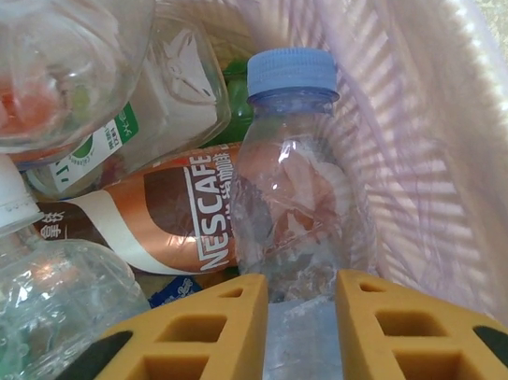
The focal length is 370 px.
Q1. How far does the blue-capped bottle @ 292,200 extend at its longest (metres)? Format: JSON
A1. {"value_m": 0.075}

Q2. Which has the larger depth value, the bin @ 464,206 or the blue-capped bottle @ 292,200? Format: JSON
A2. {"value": "blue-capped bottle"}

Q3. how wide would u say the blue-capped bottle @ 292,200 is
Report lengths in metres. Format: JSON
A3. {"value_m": 0.036}

